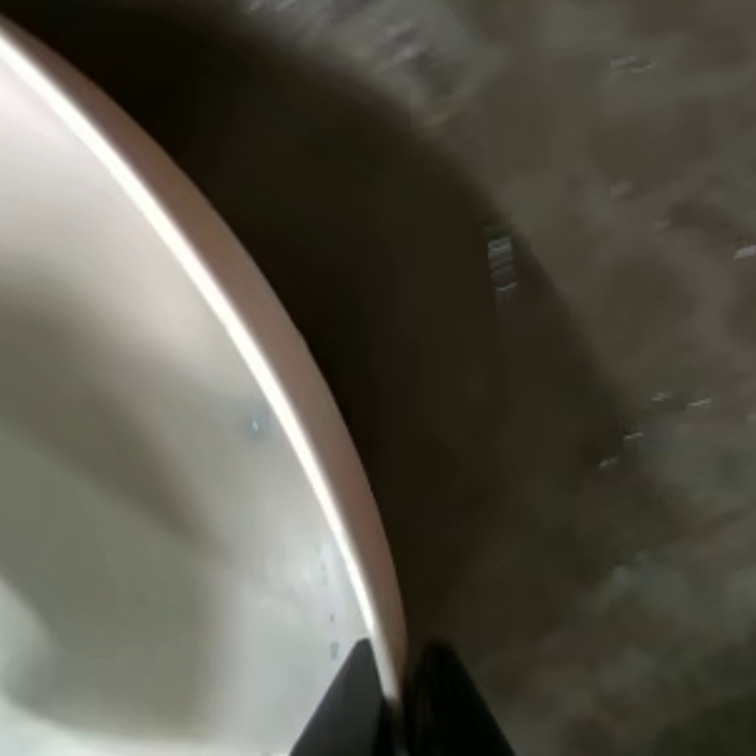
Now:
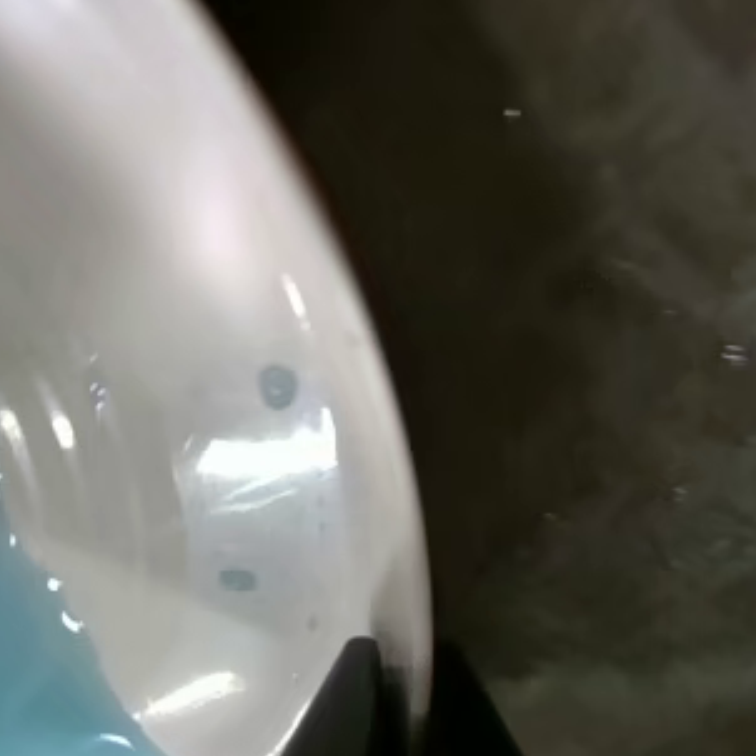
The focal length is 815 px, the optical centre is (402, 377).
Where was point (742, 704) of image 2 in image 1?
out of view
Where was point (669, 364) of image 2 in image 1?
[754, 295]
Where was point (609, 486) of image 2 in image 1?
[692, 404]
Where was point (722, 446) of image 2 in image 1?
out of view
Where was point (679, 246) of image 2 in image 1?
out of view
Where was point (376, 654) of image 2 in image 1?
on the gripper
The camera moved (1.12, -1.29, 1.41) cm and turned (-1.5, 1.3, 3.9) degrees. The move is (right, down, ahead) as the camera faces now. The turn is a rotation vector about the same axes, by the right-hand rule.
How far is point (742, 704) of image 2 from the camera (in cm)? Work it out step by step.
Same point in image 1: out of view, so can't triangulate
Estimated depth ≈ 9.2 cm
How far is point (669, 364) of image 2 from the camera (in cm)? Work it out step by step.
Same point in image 1: (754, 295)
Lens distortion: small
Without the rotation = (754, 295) rotated by (1.5, -1.3, -3.9) degrees = (726, 251)
Disparity in y = 251 - 364 = -113 px
Pixels from centre = 251 - 377 = -126 px
Depth = (focal length · move down - pixels from centre · move ahead) / disparity = (815 · (-1.29) - (-126) · 1.41) / (-113) = (-1051.35 - (-177.66)) / (-113) = -873.69 / (-113) = 7.7 cm
